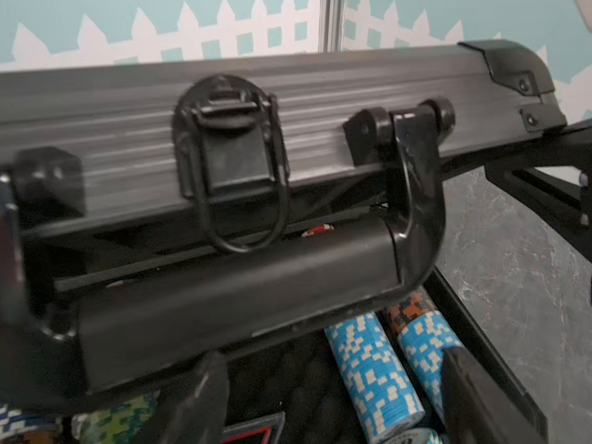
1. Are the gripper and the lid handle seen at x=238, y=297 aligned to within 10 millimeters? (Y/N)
N
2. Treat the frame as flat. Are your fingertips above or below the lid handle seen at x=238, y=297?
below
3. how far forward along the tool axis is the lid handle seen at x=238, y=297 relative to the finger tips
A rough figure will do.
0.01 meters
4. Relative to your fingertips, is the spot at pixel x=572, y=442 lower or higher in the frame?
lower
